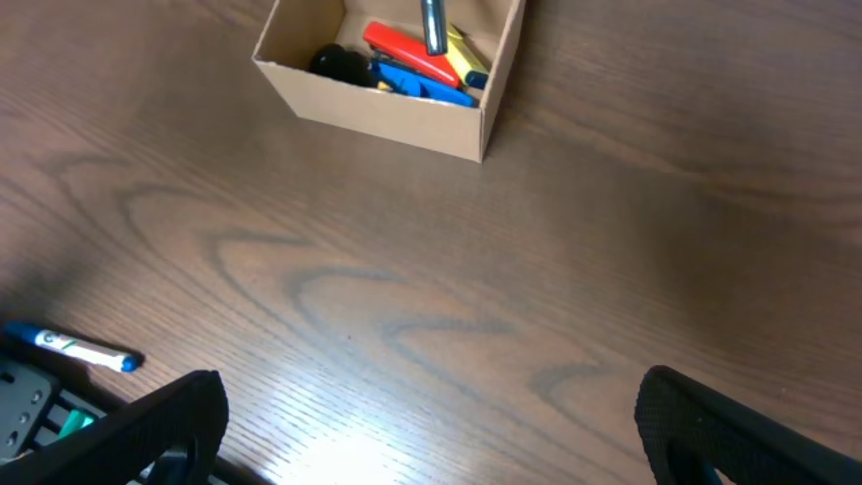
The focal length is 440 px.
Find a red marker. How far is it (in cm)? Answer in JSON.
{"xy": [381, 35], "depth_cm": 40.3}
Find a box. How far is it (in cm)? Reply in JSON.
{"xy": [435, 125], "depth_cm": 36.0}
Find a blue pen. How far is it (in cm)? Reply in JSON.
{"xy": [24, 332], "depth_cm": 40.4}
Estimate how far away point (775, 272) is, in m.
0.365
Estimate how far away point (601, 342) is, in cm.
36.6
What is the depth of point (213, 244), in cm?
41.9
